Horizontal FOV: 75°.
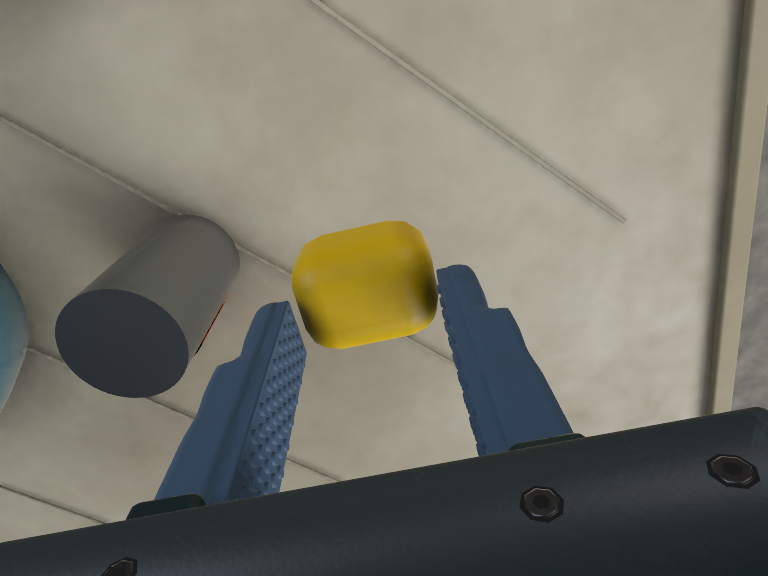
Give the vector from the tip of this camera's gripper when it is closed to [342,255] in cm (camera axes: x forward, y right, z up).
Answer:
(-0.8, -0.7, 1.7)

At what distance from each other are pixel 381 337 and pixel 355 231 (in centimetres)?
3.4

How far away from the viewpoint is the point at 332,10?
0.817ft

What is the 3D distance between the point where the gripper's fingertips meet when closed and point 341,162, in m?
0.155

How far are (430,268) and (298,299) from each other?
4.0cm

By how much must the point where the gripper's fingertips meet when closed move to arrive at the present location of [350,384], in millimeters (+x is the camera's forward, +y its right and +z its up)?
(201, -19, -61)

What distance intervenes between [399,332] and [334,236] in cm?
3.6

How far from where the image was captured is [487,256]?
313 millimetres

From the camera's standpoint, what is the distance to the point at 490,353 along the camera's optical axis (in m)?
0.103

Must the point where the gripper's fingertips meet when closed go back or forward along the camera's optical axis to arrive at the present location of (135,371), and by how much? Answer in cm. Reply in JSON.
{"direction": "forward", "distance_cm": 7.1}

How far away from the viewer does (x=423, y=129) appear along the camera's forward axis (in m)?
0.278

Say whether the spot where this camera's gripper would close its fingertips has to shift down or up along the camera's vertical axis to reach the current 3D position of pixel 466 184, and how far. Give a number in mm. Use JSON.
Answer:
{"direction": "up", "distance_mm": 68}

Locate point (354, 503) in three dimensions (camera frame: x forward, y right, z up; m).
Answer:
(0.061, -0.004, -0.026)

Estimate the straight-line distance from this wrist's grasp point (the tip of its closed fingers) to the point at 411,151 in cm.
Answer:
15.7

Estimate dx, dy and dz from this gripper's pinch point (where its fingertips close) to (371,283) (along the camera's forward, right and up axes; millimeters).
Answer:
(-9, 1, 9)

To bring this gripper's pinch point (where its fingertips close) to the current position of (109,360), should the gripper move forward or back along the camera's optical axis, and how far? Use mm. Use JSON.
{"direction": "forward", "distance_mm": 68}

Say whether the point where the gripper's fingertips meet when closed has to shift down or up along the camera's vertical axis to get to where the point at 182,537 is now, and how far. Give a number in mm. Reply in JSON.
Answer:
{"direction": "down", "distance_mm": 24}

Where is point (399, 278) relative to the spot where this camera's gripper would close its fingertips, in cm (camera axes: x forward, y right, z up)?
(-1.0, 0.9, 1.0)

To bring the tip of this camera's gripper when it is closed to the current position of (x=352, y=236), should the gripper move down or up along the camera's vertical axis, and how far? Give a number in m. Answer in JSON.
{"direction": "up", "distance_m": 0.023}

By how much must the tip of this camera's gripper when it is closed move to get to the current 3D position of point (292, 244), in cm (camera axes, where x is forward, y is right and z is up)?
(15.3, -5.1, 3.4)
